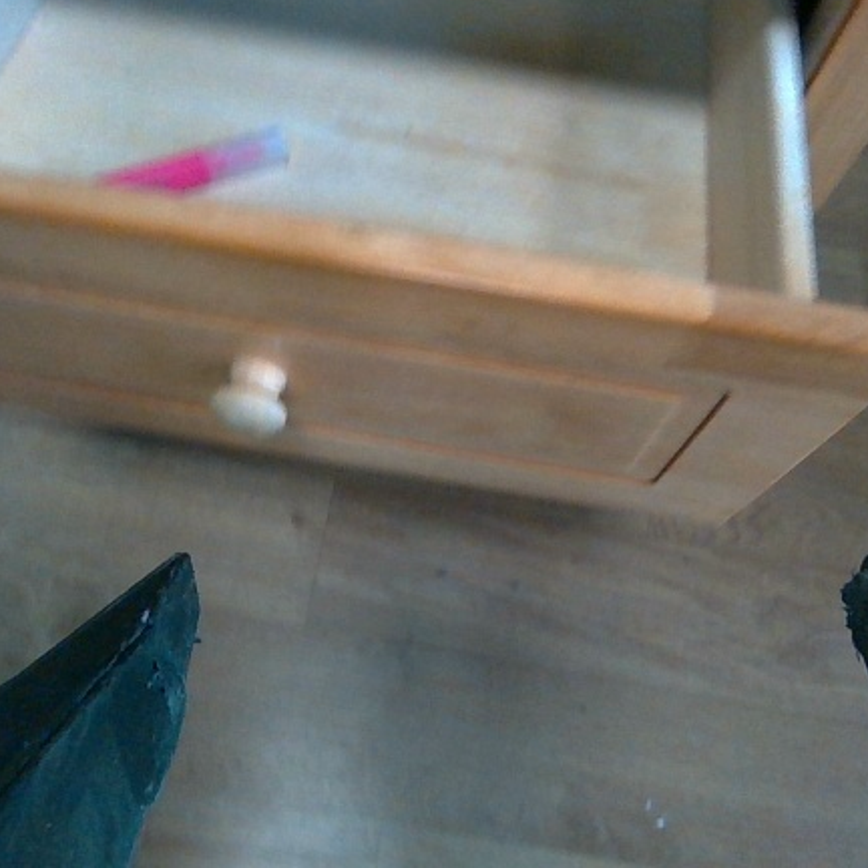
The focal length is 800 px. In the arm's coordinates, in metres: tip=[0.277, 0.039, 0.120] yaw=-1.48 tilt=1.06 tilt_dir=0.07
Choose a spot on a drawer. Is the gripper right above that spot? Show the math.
Drawer: at (402, 358)
Where the gripper would land: (411, 808)
Offset right in the image ~ -0.015 m
Offset up in the image ~ 0.102 m
Image right, in the arm's axes = (cos(yaw), sin(yaw)) = (cos(-1.48), sin(-1.48)) = (0.091, -0.996)
Image up, in the arm's axes = (-sin(yaw), cos(yaw)) = (0.996, 0.091)
Move = offset right * image right + offset up * image up = -0.015 * (0.091, -0.996) + 0.102 * (0.996, 0.091) = (0.100, 0.024) m
Goal = tip + move = (0.277, 0.039) + (0.100, 0.024) = (0.377, 0.063) m
Length of the move = sqrt(0.100**2 + 0.024**2) = 0.103 m
Lined up (within 0.02 m)? 0.103 >= 0.02, so no
